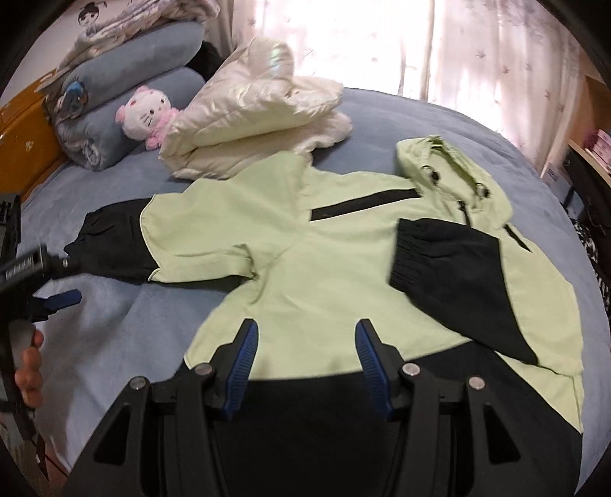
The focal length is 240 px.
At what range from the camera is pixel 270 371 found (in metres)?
0.181

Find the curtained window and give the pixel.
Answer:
(382, 42)

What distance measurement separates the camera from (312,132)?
1.170ft

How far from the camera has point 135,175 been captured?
418 mm

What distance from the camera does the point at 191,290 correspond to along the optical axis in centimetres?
23.2

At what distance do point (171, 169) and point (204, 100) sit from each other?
5.82 inches

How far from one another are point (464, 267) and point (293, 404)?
257 millimetres

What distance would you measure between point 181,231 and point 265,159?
0.527 ft

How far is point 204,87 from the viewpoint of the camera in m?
0.308

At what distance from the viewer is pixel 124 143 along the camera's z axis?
0.472 metres

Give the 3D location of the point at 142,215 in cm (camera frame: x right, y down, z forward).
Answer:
(-24.9, -7.3, 28.8)

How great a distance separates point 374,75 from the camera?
870 millimetres

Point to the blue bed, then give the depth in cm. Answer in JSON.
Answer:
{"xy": [382, 111], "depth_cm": 63.5}

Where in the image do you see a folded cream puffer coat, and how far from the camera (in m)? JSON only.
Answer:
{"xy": [260, 130], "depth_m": 0.298}

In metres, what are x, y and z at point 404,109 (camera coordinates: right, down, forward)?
(0.371, -0.583, 0.693)

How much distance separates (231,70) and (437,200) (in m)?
0.427

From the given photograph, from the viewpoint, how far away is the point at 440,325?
21.3 cm

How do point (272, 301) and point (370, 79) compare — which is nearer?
point (272, 301)

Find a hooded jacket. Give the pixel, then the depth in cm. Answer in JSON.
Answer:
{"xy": [344, 268], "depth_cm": 24.7}

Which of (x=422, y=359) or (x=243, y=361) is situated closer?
(x=243, y=361)

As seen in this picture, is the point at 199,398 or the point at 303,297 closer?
the point at 199,398
